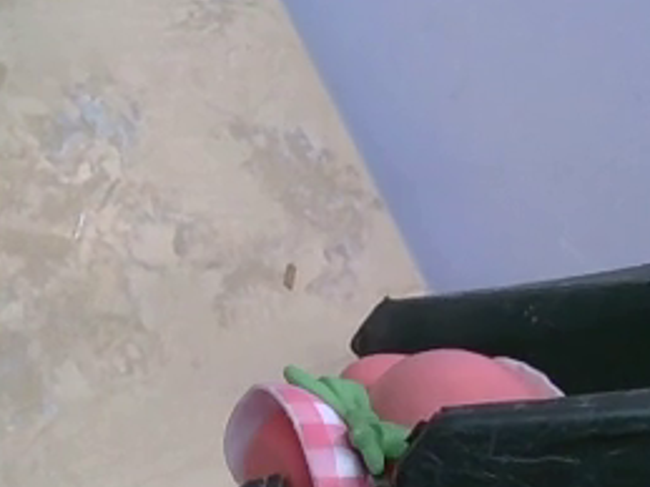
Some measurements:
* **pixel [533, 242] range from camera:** 0.687 meters
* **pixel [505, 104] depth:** 0.685 meters
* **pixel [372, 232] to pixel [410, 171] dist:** 0.089 meters
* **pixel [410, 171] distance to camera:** 0.733 meters
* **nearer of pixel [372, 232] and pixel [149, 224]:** pixel [149, 224]
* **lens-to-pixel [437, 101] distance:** 0.713 meters
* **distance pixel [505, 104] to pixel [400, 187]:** 0.103 meters
